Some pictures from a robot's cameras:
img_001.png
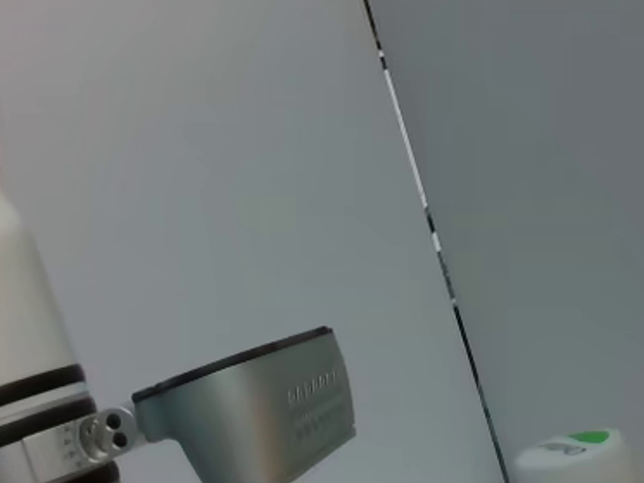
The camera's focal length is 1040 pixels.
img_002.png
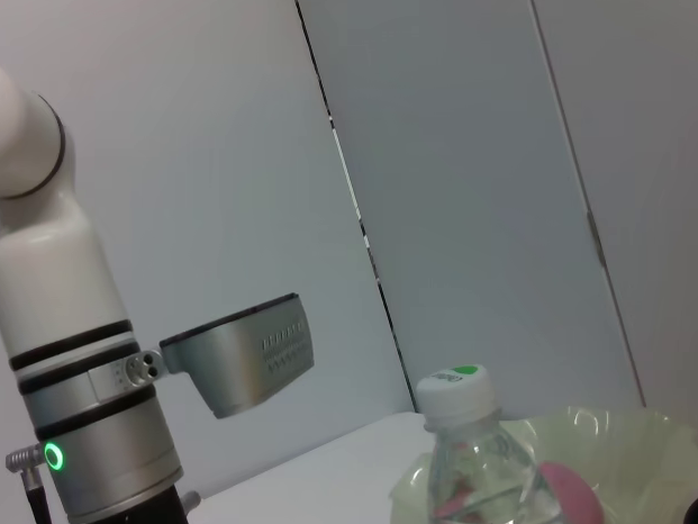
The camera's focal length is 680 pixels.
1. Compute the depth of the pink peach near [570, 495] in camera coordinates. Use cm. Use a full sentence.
The pink peach near [570, 495] lies at roughly 44.8 centimeters from the camera.
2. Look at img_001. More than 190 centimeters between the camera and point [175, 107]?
no
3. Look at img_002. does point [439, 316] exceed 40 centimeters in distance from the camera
yes
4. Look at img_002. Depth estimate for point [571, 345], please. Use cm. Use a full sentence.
From where the picture was taken, point [571, 345] is about 62.2 centimeters away.
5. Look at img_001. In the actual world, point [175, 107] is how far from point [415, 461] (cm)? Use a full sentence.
A straight line from point [175, 107] to point [415, 461] would be 35.6 centimeters long.
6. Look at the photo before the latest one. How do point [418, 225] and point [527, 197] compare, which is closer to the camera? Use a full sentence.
Looking at point [418, 225] and point [527, 197], what sits nearer the lens is point [527, 197].
